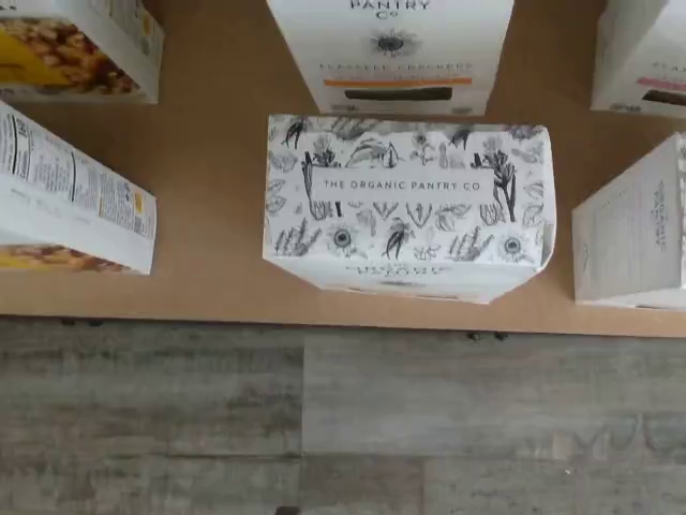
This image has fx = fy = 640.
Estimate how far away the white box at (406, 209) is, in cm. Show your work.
True size ≈ 12.2 cm
Opposite edges: (266, 203), (555, 217)
Size in the image = √((555 − 266)² + (217 − 203)²) = 289 px
Distance from the camera = focal length × true size ÷ size in the image = 640 × 12.2 ÷ 289 = 27.0 cm
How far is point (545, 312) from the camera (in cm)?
44.4
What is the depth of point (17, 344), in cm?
55.1
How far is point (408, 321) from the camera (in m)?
0.45
